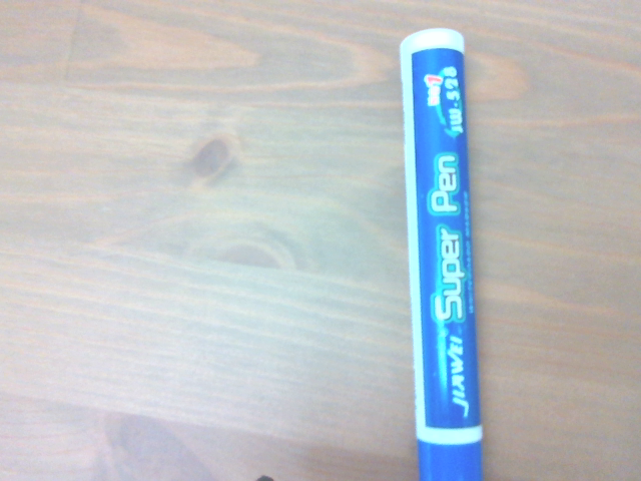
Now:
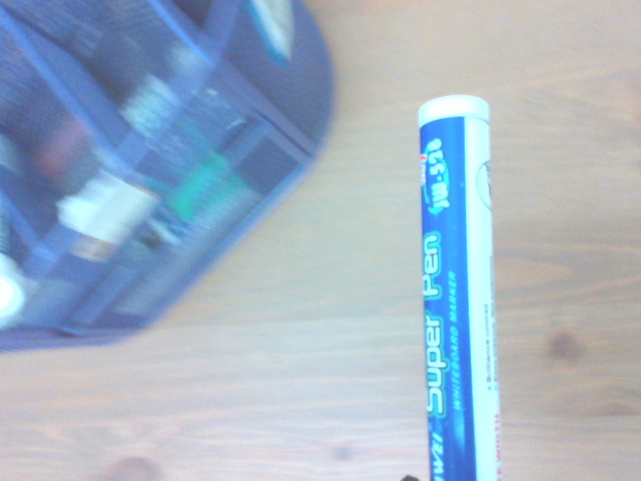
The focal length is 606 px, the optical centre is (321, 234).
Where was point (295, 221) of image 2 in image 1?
out of view
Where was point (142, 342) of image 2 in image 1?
out of view
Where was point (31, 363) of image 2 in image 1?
out of view
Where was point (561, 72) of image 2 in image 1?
out of view
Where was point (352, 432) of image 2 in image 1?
out of view
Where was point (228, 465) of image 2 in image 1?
out of view
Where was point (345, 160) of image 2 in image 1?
out of view
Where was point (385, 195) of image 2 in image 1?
out of view
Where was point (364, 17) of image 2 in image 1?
out of view
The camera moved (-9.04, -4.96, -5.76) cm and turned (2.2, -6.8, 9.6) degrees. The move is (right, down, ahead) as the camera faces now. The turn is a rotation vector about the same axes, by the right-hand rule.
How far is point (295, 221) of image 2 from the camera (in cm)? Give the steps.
In image 1: out of view, so can't triangulate
Estimated depth: about 26.8 cm
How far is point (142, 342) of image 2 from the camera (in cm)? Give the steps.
In image 1: out of view, so can't triangulate
Estimated depth: about 28.4 cm
